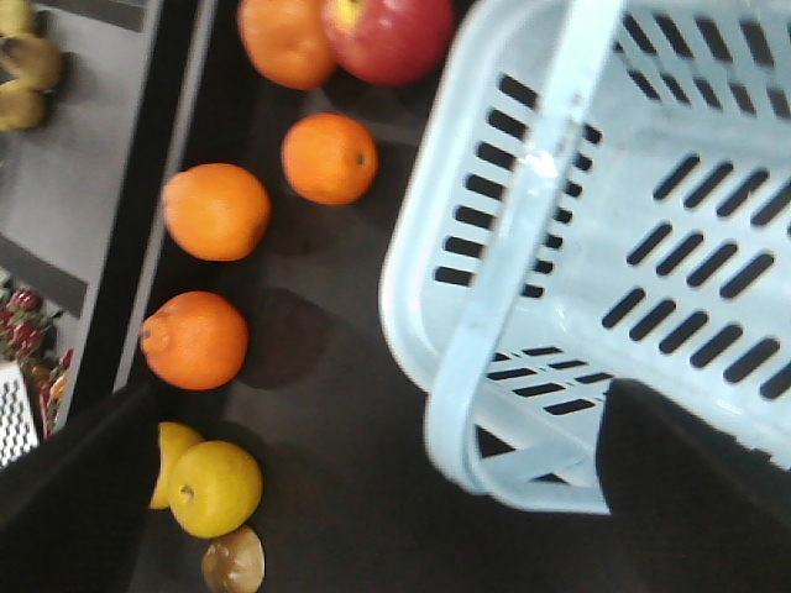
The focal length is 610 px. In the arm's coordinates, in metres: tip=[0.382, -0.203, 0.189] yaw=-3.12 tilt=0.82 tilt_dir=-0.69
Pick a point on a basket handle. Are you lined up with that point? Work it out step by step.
Basket handle: at (482, 330)
Where the gripper would land, going straight down: (485, 408)
Offset right in the image ≈ 0.000 m
Offset up in the image ≈ 0.019 m
Image right, in the arm's axes = (cos(yaw), sin(yaw)) = (cos(-3.12), sin(-3.12)) = (-1.000, -0.022)
Image up, in the arm's axes = (-sin(yaw), cos(yaw)) = (0.022, -1.000)
Move = offset right × image right + offset up × image up = 0.000 × (-1.000, -0.022) + 0.019 × (0.022, -1.000) = (0.000, -0.019) m
Goal = tip + move = (0.382, -0.203) + (0.000, -0.019) = (0.382, -0.222) m
Distance to move = √(0.000² + (-0.019)²) = 0.019 m
Lined up (within 0.02 m)? 0.019 < 0.02, so yes
